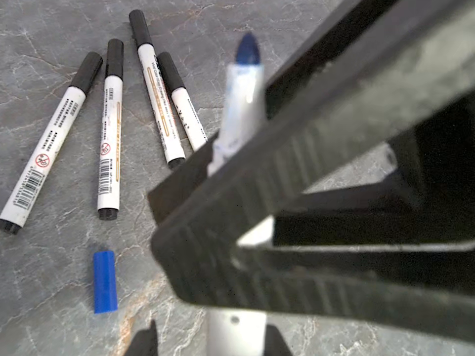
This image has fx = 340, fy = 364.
Prompt: If you swept your eyes down from the top edge of the picture, which of the black cap at (90, 65) or the blue cap at (103, 260) would you come to first?
(A) the black cap
(B) the blue cap
Response: (A) the black cap

Prompt: Seen from the wrist camera, if a straight sideways move brings the gripper against the blue cap at (103, 260), which side of the blue cap at (103, 260), right or left, gets touched?
(A) left
(B) right
Response: (B) right

Prompt: From the camera's perspective, if the gripper moves sideways to knock the black cap at (90, 65) aside, is the gripper side farthest from the black cap at (90, 65) its left or right?
(A) right
(B) left
Response: (A) right

Prompt: Sweeping left in the camera image, does the gripper travel toward or away from the blue cap at (103, 260)?
(A) toward
(B) away from
Response: (A) toward

